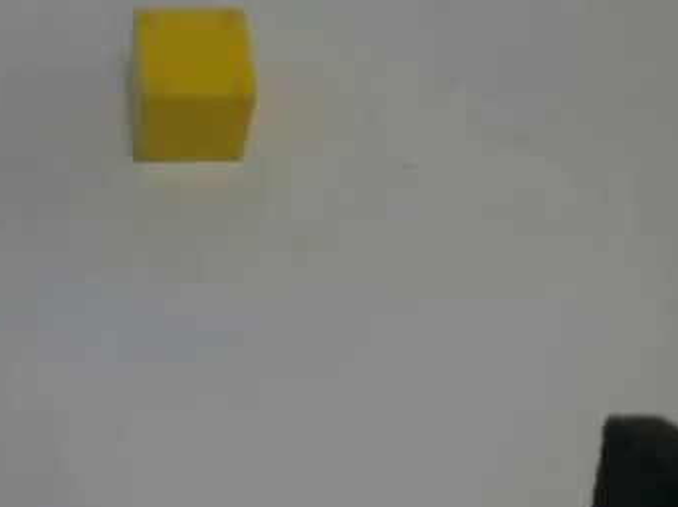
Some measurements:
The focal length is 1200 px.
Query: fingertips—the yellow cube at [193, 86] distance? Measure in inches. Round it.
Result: roughly 12 inches
